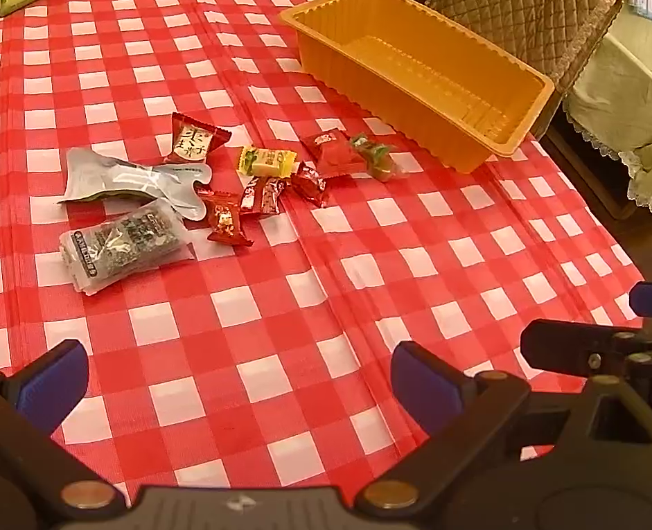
From the camera's viewpoint, the closer of the point at <298, 300> and the point at <648, 118> is the point at <298, 300>.
Of the point at <333, 425> and the point at <265, 154>, the more remote from the camera is the point at <265, 154>.
How much farther the point at <435, 187> is than the point at <40, 443> from the camera: 415 mm.
The estimated depth of the point at <106, 213> from the camera is 356 mm.
